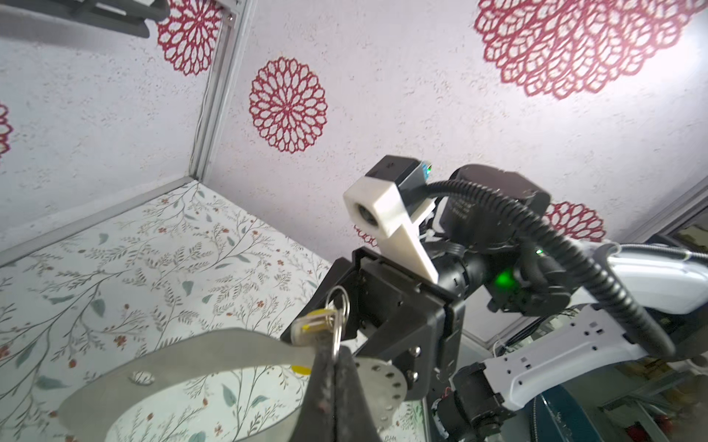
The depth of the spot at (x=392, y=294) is 18.3 cm.
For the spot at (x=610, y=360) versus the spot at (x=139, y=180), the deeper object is the spot at (x=139, y=180).
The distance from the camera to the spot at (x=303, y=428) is 6.1 cm.
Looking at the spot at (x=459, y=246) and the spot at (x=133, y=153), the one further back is the spot at (x=133, y=153).
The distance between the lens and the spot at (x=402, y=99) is 57.1 cm.
